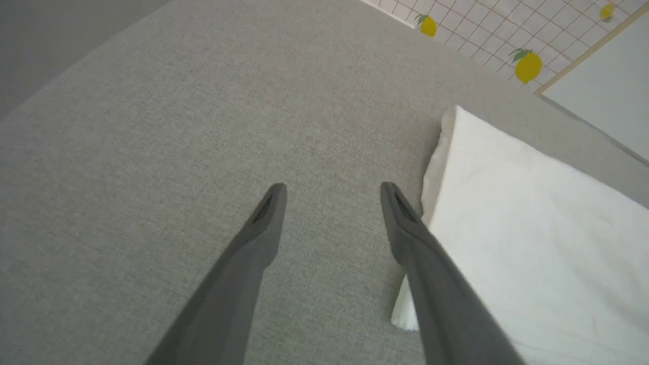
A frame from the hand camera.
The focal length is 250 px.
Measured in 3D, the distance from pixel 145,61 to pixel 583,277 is 18.1 inches.
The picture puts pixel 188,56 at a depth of 9.4 inches.
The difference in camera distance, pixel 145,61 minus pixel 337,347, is 2.5 inches.
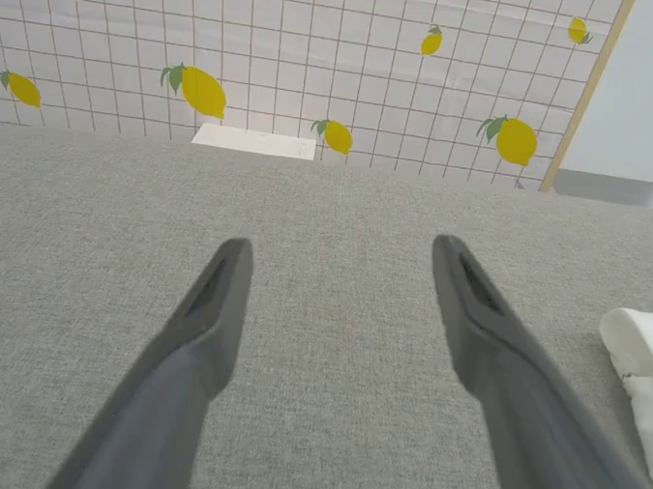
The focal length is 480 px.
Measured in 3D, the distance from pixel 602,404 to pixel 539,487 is 7.3 inches.
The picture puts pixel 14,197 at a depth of 12.1 inches.
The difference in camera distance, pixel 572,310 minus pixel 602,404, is 2.1 inches.
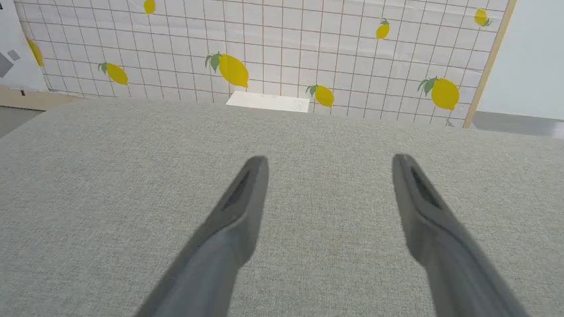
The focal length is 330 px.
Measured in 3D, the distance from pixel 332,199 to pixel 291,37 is 26.5 inches.
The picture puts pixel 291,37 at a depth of 33.5 inches.
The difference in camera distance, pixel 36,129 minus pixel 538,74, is -22.8 inches.
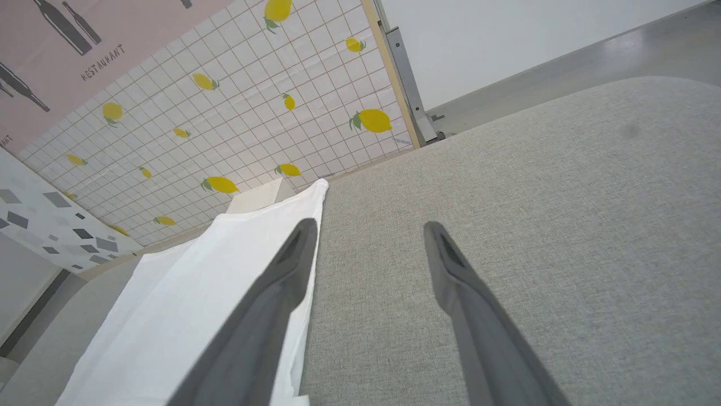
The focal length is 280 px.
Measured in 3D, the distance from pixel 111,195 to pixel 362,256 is 48.3 inches.
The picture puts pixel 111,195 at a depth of 40.6 inches.
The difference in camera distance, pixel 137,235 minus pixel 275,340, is 43.9 inches.
